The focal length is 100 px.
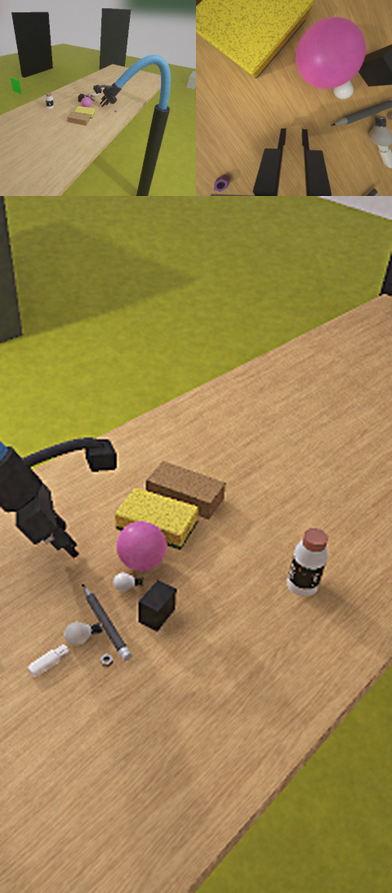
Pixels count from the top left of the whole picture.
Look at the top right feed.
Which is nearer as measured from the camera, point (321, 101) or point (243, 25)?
point (243, 25)

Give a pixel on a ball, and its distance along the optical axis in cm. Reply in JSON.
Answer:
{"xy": [330, 53], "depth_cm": 7.4}

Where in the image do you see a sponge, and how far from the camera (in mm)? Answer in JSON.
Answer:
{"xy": [250, 28], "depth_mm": 90}

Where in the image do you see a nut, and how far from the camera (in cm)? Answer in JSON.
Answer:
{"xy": [221, 186], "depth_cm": 11.3}

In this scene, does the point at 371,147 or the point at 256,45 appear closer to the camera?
the point at 256,45

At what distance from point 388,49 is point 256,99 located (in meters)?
0.170

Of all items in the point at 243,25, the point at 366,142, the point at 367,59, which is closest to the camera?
the point at 243,25

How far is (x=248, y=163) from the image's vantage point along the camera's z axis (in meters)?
0.122

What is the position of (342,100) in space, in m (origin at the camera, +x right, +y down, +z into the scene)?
(0.073, 0.005, 0.151)

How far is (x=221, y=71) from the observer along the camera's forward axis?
111 mm

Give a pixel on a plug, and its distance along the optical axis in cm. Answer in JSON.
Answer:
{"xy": [386, 155], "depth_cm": 16.2}

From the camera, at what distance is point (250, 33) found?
0.294ft

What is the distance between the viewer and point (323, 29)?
0.076 metres

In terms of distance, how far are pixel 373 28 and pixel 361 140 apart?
185 mm

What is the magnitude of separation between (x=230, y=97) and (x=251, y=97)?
23 millimetres

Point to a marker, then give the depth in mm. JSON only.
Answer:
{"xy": [364, 113], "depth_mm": 148}

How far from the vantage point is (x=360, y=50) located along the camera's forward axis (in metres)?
0.077

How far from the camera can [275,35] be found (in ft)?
0.312

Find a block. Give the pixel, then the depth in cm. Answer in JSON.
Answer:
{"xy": [377, 67], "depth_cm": 12.9}

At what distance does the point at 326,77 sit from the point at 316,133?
9.1 cm

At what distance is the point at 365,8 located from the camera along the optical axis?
0.509 feet

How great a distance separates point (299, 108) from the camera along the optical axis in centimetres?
13.5

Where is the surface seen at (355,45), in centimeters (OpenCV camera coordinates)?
(4.6, -3.9, 7.4)
